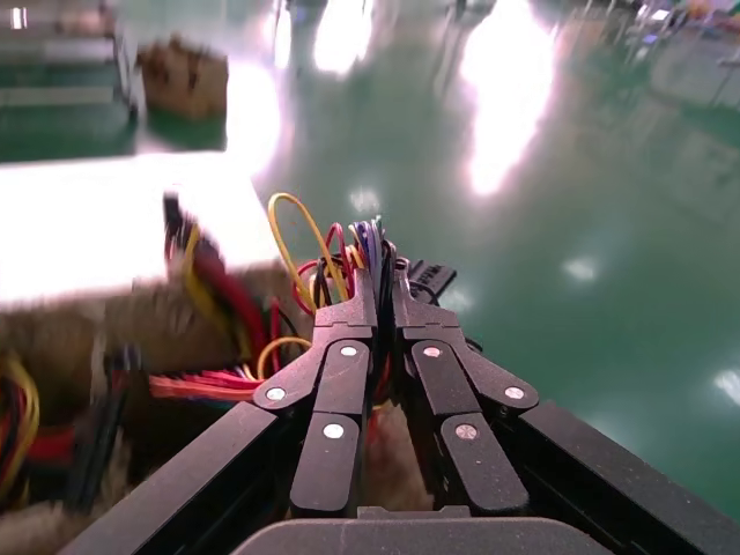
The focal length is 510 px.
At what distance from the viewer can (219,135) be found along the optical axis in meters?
2.611

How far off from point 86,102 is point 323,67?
185.8 cm

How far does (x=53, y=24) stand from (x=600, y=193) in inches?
116.03

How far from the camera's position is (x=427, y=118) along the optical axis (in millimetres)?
3430

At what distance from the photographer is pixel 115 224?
0.714 metres

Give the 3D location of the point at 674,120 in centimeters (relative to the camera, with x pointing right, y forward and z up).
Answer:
(256.4, 435.5, 132.1)

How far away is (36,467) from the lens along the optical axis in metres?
0.202

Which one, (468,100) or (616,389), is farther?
(468,100)

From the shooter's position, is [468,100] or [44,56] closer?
[44,56]

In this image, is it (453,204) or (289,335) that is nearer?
(289,335)

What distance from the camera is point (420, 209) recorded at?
246.2cm

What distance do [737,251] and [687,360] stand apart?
112.4cm

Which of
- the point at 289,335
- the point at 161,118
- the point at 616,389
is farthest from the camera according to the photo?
the point at 161,118

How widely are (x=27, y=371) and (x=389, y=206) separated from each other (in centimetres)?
225.7

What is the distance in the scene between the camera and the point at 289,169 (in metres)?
2.542

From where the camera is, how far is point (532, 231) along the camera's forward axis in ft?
8.114

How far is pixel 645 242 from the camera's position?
2.599 meters

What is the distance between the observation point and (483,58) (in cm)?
490.6

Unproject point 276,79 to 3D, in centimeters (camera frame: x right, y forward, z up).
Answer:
(-65.9, 353.6, 139.7)

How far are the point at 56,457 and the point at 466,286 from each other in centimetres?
191.2

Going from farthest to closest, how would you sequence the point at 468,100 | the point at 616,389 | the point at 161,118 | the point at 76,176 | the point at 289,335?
the point at 468,100 > the point at 161,118 > the point at 616,389 > the point at 76,176 > the point at 289,335

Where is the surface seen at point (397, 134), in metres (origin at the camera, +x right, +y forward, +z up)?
(0.164, 3.131, 0.880)

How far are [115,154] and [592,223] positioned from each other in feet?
7.787
